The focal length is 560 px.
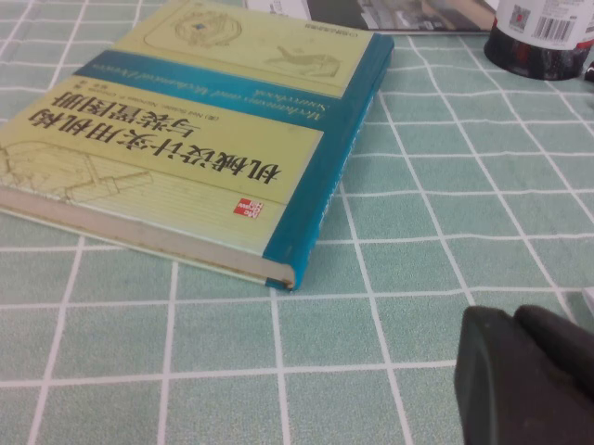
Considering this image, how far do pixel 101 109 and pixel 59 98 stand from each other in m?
0.032

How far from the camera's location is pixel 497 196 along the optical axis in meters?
0.356

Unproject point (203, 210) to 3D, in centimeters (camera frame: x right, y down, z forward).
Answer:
(-4.5, -1.0, 28.9)

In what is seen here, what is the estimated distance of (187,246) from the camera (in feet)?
0.922

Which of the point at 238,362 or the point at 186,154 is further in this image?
the point at 186,154

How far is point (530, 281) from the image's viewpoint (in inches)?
11.89

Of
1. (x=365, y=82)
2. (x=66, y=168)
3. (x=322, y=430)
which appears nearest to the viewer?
(x=322, y=430)

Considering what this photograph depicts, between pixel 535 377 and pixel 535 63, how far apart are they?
449mm

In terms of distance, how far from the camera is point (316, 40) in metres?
0.453

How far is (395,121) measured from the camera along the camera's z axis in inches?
16.34

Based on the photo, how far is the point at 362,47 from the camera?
1.468 feet

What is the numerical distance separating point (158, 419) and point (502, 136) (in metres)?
0.311

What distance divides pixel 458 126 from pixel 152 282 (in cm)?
25.6

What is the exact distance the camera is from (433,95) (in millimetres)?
449

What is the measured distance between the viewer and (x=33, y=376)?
0.787 ft

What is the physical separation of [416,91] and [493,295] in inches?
8.48

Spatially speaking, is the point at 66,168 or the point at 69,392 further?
the point at 66,168

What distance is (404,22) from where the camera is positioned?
553 millimetres

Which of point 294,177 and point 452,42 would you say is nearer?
point 294,177

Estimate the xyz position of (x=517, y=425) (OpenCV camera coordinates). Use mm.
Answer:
(27, 24, 69)

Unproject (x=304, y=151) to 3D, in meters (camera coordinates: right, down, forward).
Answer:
(0.008, -0.047, 0.332)

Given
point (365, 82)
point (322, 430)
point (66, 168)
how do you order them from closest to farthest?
point (322, 430) < point (66, 168) < point (365, 82)
